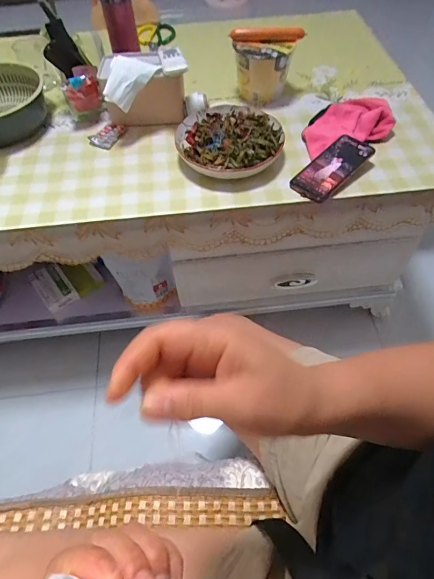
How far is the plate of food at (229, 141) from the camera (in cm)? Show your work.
Edges: (175, 141), (285, 141)
Physical size across the view ≈ 21.8 cm
Size in the image = 285 − 175 = 110 px
Focal length ≈ 370 px
Depth = focal length × physical size / size in the image = 370 × 21.8 / 110 = 73.3 cm
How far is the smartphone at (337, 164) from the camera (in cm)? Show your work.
Edges: (302, 197), (363, 142)
Physical size across the view ≈ 15.3 cm
Size in the image = √((363 − 302)² + (197 − 142)²) = 82 px
Depth = focal length × physical size / size in the image = 370 × 15.3 / 82 = 69.0 cm
